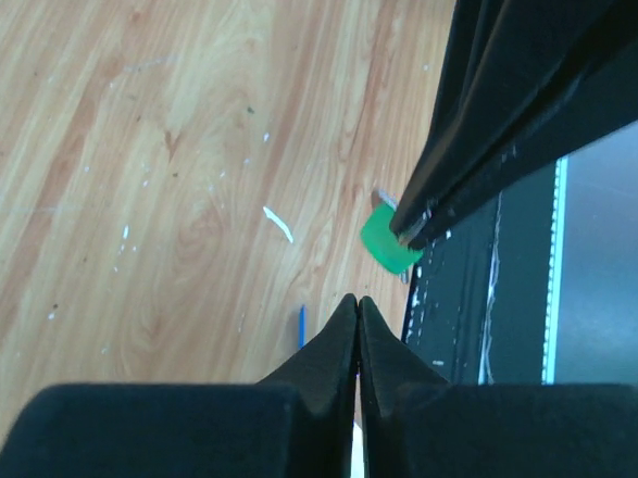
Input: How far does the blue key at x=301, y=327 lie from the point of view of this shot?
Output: 341 millimeters
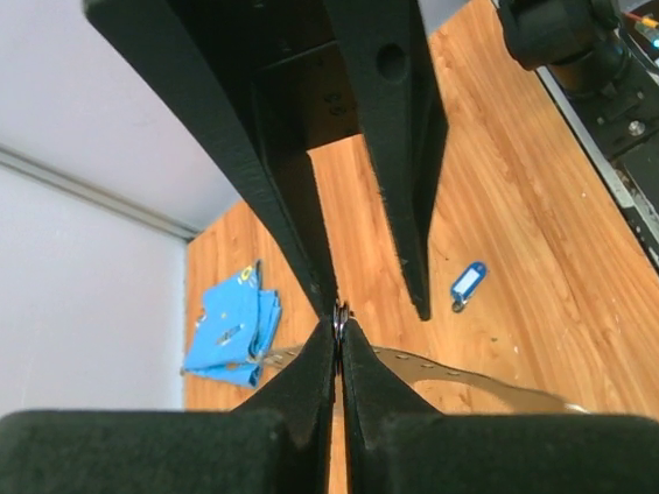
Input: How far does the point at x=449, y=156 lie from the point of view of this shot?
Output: 625 millimeters
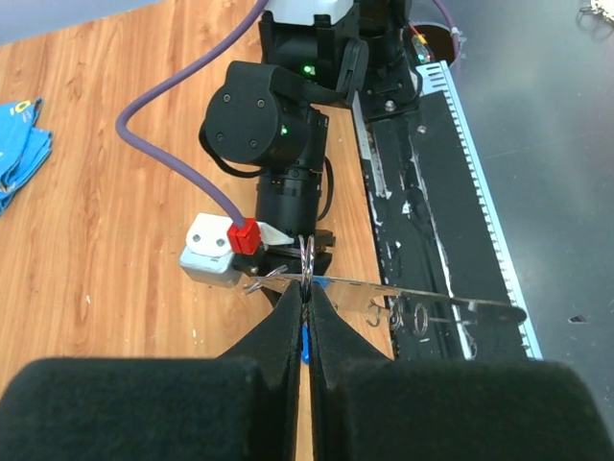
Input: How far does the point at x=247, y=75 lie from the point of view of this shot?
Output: 276 millimeters
